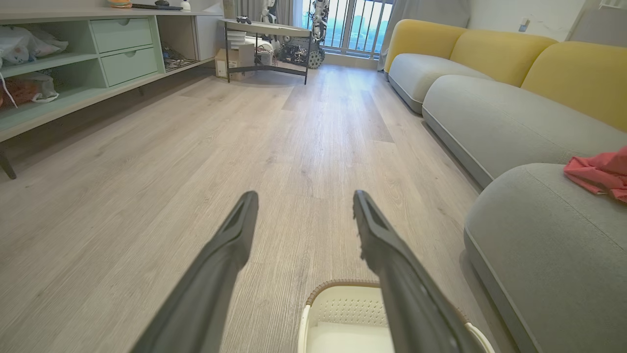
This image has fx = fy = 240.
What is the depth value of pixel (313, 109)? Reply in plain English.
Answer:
Depth: 174.0 cm.
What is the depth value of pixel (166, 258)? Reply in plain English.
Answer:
Depth: 62.9 cm.
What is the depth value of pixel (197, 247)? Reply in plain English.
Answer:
Depth: 66.8 cm.
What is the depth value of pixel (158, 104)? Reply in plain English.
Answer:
Depth: 152.8 cm.
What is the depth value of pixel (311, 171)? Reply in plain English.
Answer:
Depth: 104.9 cm.
